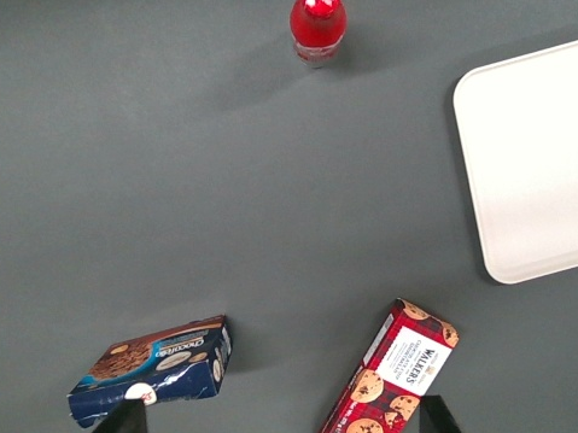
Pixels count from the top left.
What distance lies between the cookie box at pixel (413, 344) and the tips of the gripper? approx 42.5 cm
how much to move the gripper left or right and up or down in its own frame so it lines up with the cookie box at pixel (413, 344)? right by 13.4 cm and down by 12.9 cm
